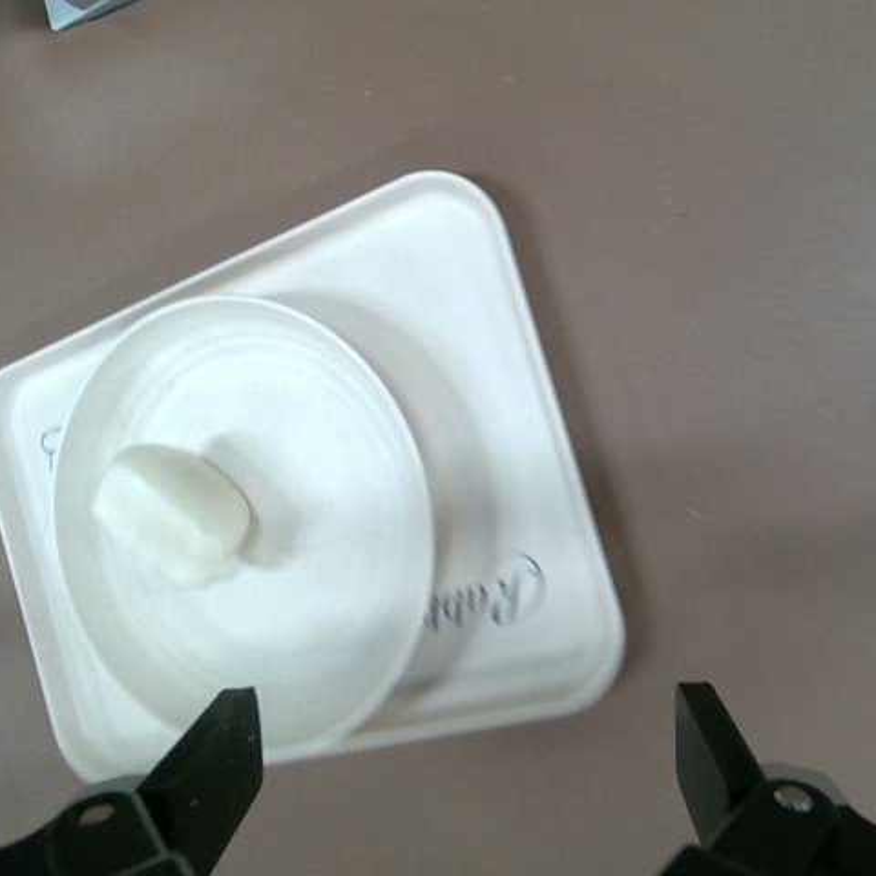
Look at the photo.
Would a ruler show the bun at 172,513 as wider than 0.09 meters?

nope

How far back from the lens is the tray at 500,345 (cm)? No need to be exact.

Roughly 28 centimeters.

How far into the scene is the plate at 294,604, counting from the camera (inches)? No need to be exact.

Its depth is about 12 inches.

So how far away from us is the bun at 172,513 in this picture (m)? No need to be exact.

Looks like 0.28 meters.

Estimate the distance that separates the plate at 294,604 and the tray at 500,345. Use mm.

Somewhere around 150 millimeters.

